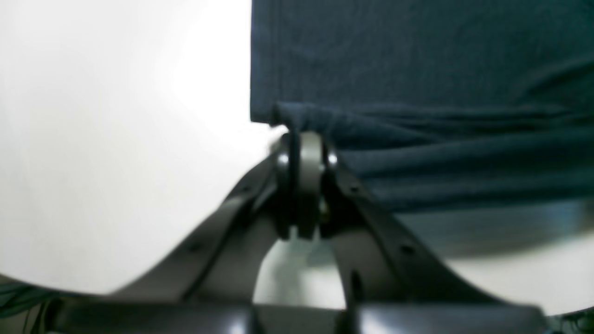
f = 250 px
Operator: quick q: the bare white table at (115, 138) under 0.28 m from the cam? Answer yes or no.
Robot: yes
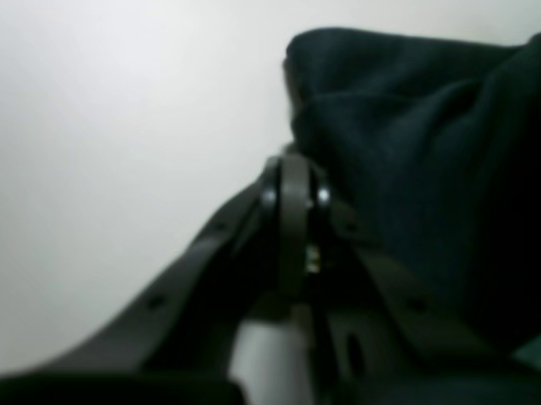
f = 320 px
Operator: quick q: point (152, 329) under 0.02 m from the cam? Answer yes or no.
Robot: no
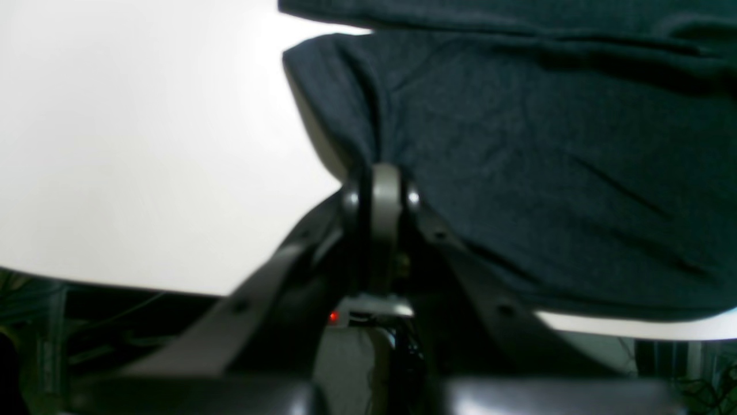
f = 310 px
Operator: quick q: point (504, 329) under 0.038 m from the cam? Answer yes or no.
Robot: no
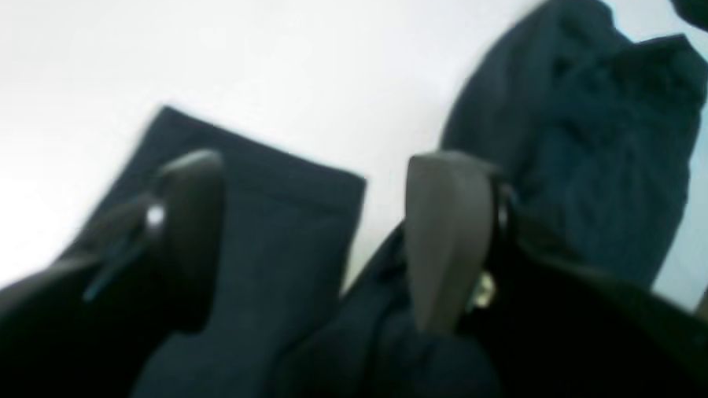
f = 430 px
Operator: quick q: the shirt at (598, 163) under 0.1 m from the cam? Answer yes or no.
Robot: no
